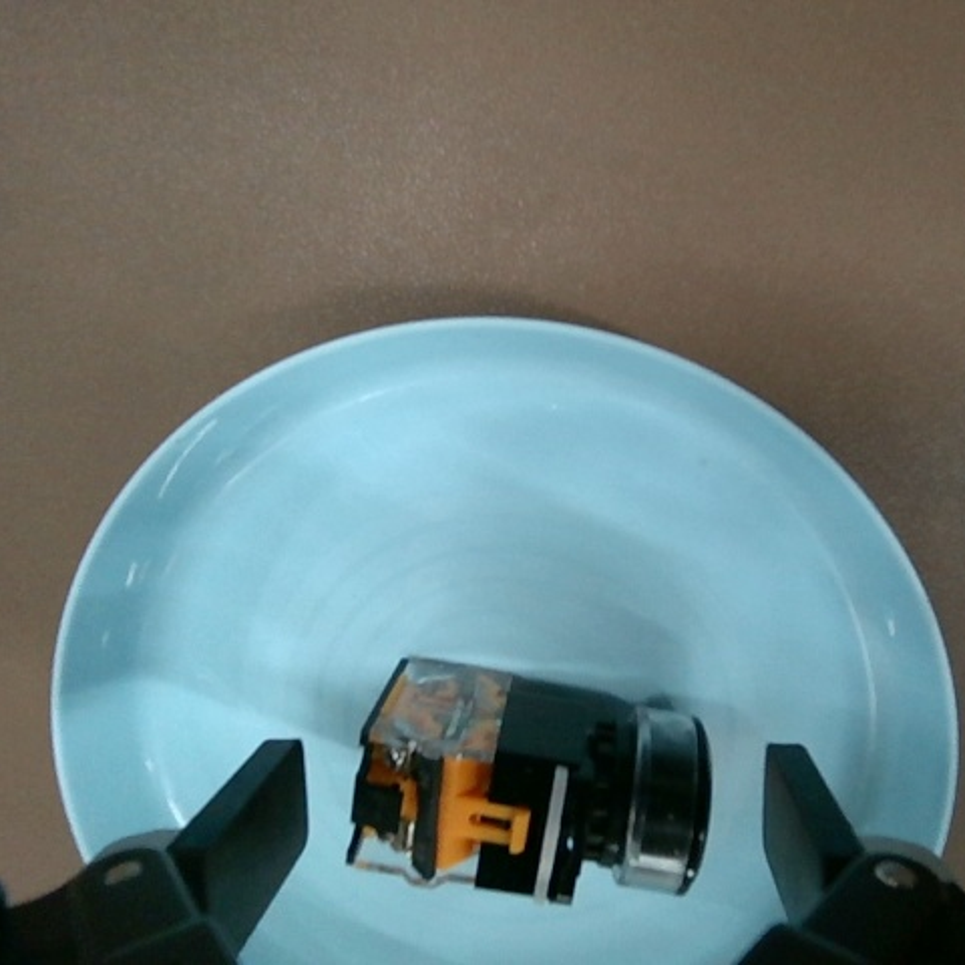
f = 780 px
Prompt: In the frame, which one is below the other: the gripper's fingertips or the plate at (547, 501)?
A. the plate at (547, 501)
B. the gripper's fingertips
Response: B.

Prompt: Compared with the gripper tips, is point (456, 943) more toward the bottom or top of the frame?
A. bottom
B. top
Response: A.

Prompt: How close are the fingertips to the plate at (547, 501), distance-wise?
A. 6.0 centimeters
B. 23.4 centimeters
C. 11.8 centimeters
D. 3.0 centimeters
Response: A.

